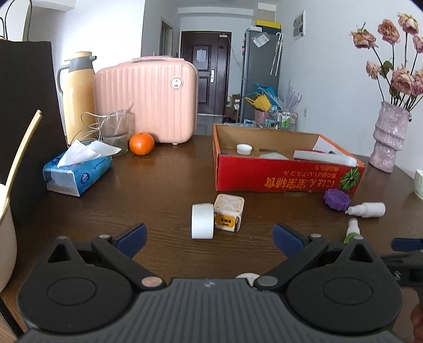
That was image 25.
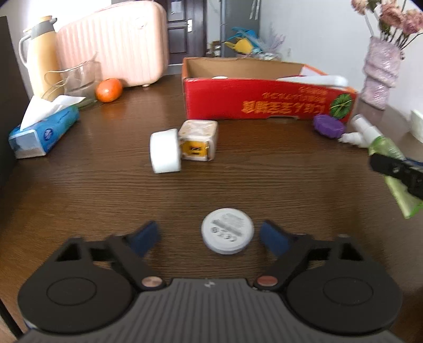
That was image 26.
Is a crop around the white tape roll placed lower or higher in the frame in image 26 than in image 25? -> Higher
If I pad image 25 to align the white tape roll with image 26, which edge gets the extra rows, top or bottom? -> Bottom
